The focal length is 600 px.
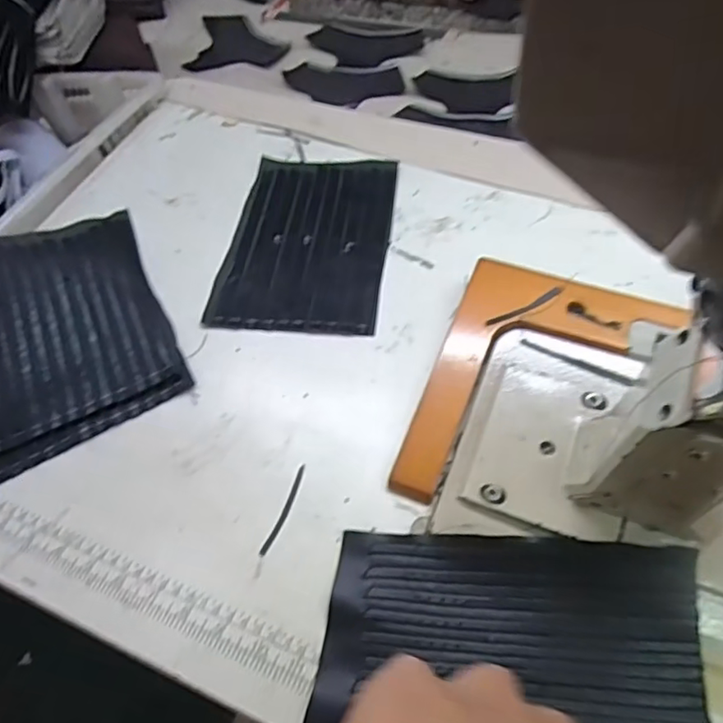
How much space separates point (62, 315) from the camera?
507 mm

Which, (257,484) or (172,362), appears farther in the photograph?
(172,362)

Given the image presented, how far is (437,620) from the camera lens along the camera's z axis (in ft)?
1.19

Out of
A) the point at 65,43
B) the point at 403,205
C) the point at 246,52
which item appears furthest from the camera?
the point at 246,52

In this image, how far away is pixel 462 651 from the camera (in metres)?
0.35

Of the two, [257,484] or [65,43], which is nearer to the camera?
[257,484]

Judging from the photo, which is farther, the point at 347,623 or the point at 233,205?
the point at 233,205

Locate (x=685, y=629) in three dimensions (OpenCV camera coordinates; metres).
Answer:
(0.185, 0.153, 0.342)

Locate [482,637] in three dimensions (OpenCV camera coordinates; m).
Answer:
(0.072, 0.164, 0.356)

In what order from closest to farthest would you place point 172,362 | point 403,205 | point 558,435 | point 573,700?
point 573,700, point 558,435, point 172,362, point 403,205

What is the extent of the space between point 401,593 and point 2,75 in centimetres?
70.7

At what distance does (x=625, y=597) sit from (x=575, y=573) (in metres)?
0.03

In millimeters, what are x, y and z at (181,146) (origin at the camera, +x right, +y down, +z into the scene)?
(-186, -223, 622)

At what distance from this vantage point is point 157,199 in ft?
1.92

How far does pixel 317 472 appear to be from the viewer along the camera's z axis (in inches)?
16.61

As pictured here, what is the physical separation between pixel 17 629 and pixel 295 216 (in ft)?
3.47

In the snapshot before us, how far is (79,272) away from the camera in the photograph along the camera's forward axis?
530 mm

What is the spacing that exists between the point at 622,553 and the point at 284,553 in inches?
8.26

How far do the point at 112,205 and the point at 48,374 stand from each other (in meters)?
0.19

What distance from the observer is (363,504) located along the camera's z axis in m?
0.41

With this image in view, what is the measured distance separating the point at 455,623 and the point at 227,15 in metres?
0.95

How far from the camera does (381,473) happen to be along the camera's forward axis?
0.42 metres

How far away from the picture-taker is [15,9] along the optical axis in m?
0.68
